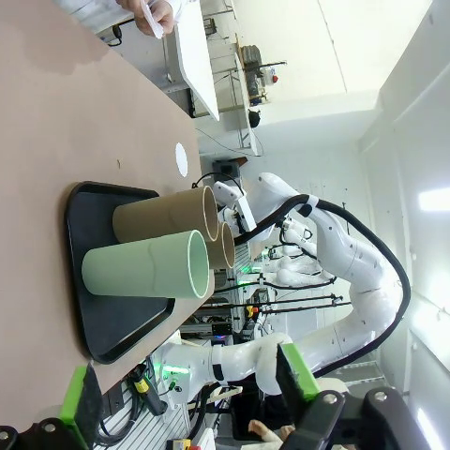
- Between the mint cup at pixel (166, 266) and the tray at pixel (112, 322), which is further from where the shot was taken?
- The tray.
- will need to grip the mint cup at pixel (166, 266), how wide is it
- 7.0 centimetres.
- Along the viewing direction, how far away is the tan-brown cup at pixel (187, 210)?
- 48.0 centimetres.
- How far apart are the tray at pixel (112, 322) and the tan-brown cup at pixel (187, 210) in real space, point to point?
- 21.3 centimetres.
